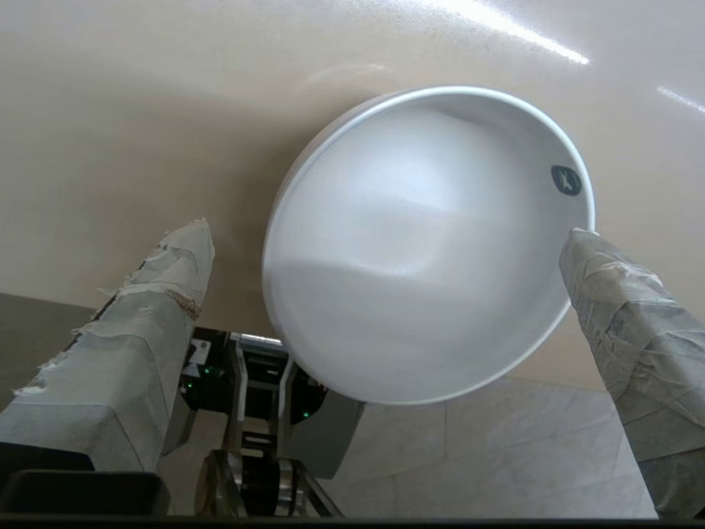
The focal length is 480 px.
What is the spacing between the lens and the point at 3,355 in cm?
114.9

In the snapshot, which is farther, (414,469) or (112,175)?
(414,469)

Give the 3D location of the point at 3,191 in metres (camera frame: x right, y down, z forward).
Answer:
(-0.136, -0.028, 0.184)

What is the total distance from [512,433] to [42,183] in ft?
5.634

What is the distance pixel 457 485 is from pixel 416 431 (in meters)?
0.330

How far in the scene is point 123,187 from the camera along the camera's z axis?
18.9 cm

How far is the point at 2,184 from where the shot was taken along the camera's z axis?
18.3 cm

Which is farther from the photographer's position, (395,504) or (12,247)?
(395,504)

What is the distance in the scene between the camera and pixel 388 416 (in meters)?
1.473

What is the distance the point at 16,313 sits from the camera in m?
1.116

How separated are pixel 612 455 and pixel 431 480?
29.33 inches

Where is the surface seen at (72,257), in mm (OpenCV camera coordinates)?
(-118, -3, 198)

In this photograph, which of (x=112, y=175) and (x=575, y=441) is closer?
(x=112, y=175)

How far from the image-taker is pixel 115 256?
201 mm

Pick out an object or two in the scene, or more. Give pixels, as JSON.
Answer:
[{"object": "dish", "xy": [421, 249]}]

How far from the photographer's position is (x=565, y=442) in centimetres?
171.8

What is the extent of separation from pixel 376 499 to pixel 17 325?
1208 millimetres

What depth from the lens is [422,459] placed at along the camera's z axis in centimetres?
159.1
